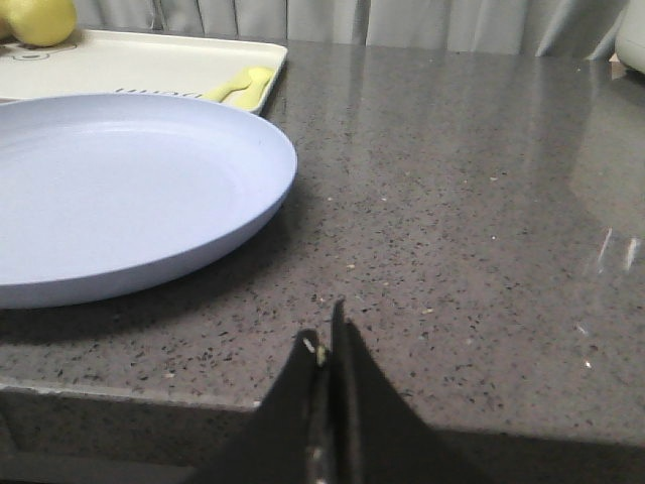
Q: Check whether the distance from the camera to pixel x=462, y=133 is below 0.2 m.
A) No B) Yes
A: A) No
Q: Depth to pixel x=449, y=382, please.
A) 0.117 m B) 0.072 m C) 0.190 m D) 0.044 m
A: C) 0.190 m
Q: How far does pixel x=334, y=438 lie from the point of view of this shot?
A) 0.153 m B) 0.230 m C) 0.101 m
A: C) 0.101 m
